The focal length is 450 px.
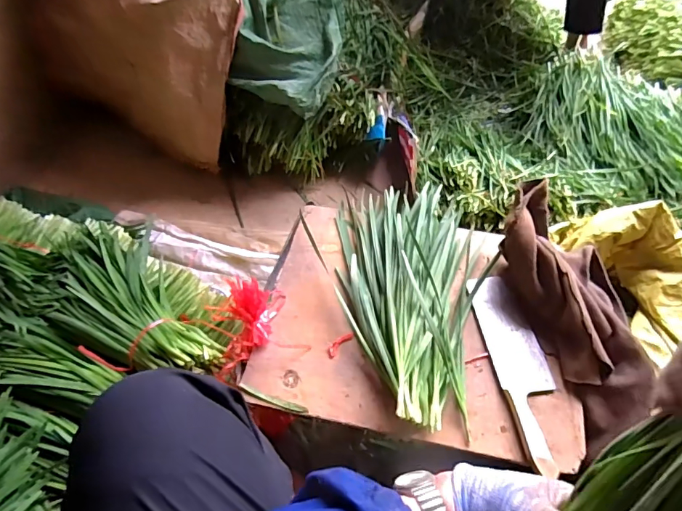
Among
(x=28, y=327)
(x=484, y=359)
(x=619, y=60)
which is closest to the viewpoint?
(x=484, y=359)

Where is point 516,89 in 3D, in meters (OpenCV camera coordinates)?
(0.521, -0.494, 1.337)

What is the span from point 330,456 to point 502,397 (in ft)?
1.140

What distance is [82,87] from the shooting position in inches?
44.64

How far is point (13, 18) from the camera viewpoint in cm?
101.8

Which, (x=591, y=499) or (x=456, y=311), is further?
(x=456, y=311)

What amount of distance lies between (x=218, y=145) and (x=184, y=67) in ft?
0.626

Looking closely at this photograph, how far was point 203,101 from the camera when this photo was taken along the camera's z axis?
3.339 feet

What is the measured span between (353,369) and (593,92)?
0.970 metres

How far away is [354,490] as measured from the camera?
34.6 centimetres

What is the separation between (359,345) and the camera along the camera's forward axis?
0.634 meters

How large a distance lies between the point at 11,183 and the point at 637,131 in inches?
60.46

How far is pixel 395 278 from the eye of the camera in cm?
66.3

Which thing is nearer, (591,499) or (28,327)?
(591,499)

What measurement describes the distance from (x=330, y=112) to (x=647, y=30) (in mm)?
1009

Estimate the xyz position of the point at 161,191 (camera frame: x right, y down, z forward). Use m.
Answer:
(-0.476, -0.171, 1.191)

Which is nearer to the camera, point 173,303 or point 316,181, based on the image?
point 173,303

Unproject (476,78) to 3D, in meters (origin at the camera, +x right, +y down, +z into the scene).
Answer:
(0.404, -0.528, 1.336)

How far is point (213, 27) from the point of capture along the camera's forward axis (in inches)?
37.08

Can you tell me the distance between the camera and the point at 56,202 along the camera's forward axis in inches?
44.67

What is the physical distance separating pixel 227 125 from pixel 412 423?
804mm

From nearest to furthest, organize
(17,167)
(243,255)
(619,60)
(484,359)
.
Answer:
1. (484,359)
2. (243,255)
3. (17,167)
4. (619,60)

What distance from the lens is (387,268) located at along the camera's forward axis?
68.4cm
